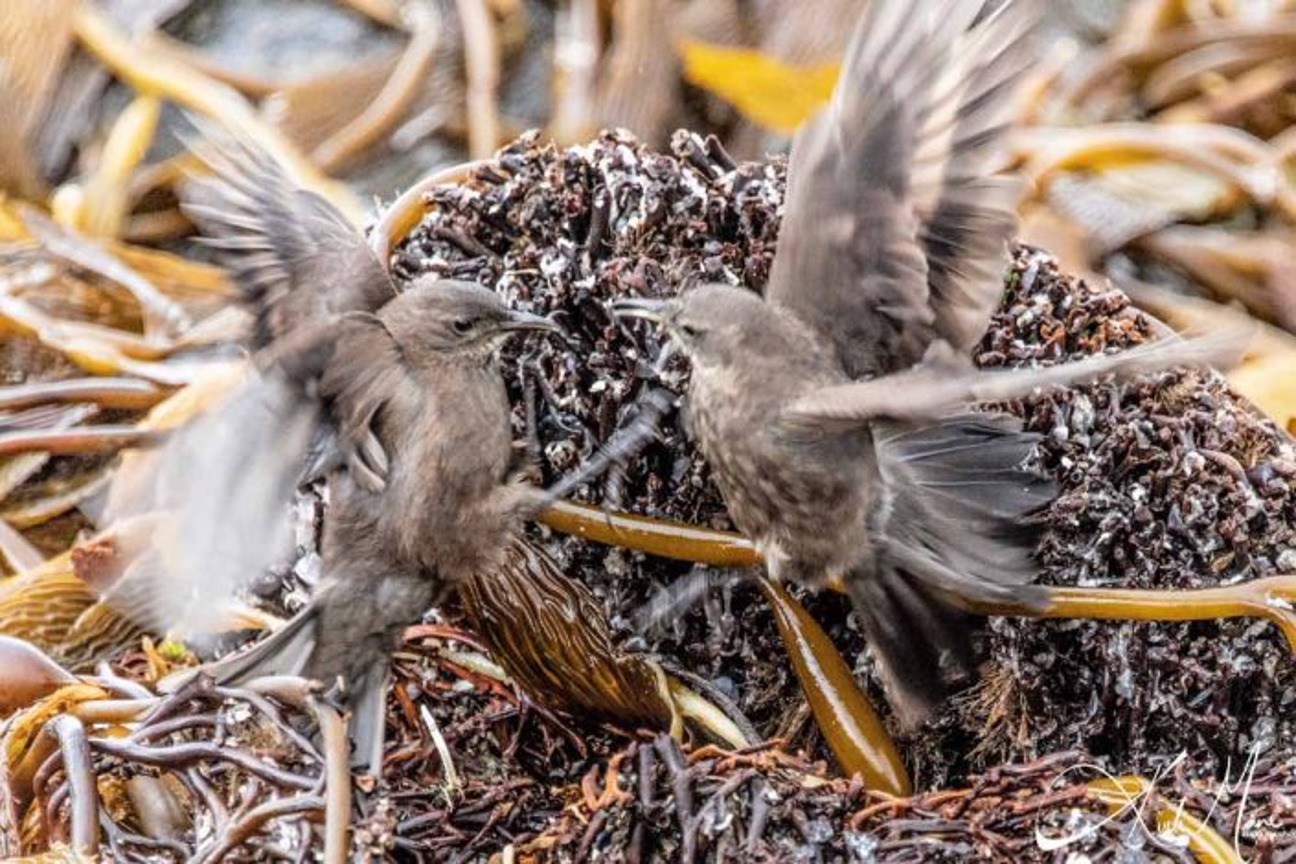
[request] Say the depth of the bird at (352, 436). Give it in centimeters.
[reply] approximately 87.1 centimetres
